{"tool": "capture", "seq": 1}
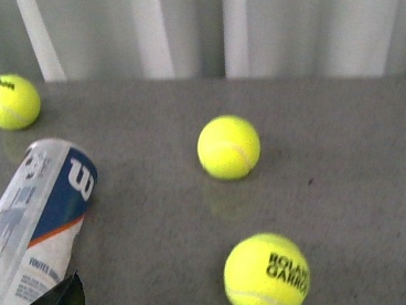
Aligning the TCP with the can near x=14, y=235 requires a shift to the left.
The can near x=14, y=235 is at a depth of 34.8 centimeters.
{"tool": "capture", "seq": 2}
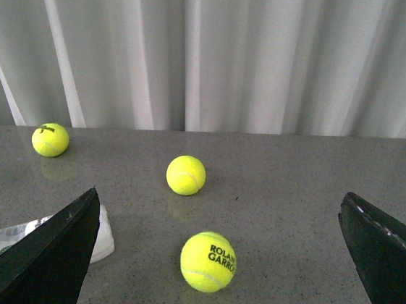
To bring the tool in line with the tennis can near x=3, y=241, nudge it left.
